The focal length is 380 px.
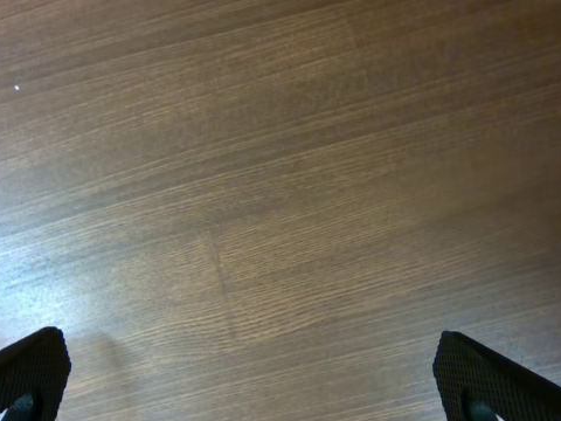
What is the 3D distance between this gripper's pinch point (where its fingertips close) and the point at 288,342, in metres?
0.235

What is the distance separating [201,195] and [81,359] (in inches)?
6.92

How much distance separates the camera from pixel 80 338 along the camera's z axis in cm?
31.5

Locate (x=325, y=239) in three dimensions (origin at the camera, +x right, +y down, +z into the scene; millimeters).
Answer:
(37, 24, 323)

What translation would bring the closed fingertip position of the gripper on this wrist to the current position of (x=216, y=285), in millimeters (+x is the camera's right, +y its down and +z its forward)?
(-47, 29, 225)

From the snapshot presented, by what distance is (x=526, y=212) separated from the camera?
32.6 centimetres

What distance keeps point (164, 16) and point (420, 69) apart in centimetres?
23.0

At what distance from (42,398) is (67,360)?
13 millimetres

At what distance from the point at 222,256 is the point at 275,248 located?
0.148 ft

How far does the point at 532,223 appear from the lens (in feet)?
1.069

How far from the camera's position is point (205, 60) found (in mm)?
330

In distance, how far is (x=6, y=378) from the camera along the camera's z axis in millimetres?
68

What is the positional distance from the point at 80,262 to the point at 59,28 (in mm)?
215

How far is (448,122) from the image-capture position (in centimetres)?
33.0

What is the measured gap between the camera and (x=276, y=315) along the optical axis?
31.9 centimetres

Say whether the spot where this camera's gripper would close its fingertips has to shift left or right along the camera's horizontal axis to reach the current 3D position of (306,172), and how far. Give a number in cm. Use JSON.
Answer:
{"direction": "right", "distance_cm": 2.9}

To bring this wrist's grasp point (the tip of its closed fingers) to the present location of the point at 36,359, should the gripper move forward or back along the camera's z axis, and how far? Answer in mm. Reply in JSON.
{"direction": "back", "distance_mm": 17}

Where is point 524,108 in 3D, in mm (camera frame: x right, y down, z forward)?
(204, -86, 331)

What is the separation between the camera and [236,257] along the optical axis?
321 millimetres

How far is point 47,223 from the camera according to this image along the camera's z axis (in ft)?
1.051

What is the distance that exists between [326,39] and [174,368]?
31.2 cm

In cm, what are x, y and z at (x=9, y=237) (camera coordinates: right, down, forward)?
(-24.1, 2.5, 31.9)
